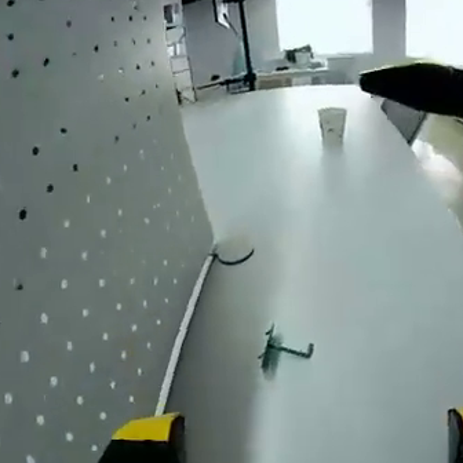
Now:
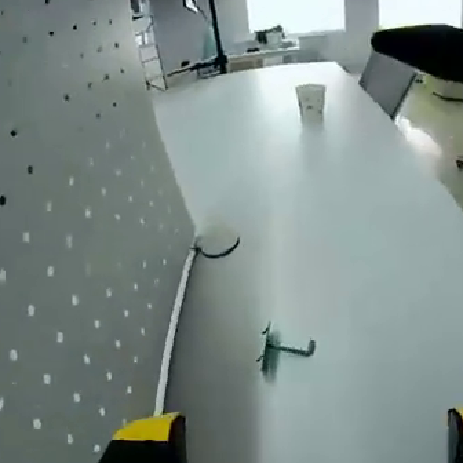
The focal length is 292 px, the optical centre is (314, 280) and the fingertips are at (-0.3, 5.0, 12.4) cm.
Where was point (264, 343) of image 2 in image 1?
[266, 342]
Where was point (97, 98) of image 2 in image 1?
[133, 111]
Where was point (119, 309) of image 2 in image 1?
[129, 321]
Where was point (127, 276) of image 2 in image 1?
[140, 290]
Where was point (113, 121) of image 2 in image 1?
[145, 134]
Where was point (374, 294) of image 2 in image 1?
[376, 305]
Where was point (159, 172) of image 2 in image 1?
[185, 183]
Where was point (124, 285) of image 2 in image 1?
[137, 298]
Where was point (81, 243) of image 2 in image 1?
[98, 256]
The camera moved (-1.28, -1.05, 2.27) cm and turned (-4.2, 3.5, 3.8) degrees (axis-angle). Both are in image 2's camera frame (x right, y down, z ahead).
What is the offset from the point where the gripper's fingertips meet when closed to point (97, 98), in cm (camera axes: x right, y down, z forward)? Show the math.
Same point in image 1: (133, 111)
Lens distortion: too large to triangulate
Depth by eye ≈ 13.3 cm
Right of the camera ≈ -15.5 cm
Down from the camera ≈ -13.0 cm
From the fingertips = (right, down, depth) − fingertips = (-15.5, -13.0, 13.3) − (-0.3, 5.0, 12.4) = (-15.2, -18.0, 0.9) cm
Would the fingertips close on that exact spot? no
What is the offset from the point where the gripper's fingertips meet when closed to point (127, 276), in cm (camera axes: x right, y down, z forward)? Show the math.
Same point in image 1: (140, 290)
Lens distortion: too large to triangulate
Depth by eye ≈ 19.3 cm
Right of the camera ≈ -14.5 cm
Down from the camera ≈ -0.3 cm
From the fingertips = (right, down, depth) − fingertips = (-14.5, -0.3, 19.3) − (-0.3, 5.0, 12.4) = (-14.2, -5.3, 6.9) cm
Would the fingertips close on that exact spot? no
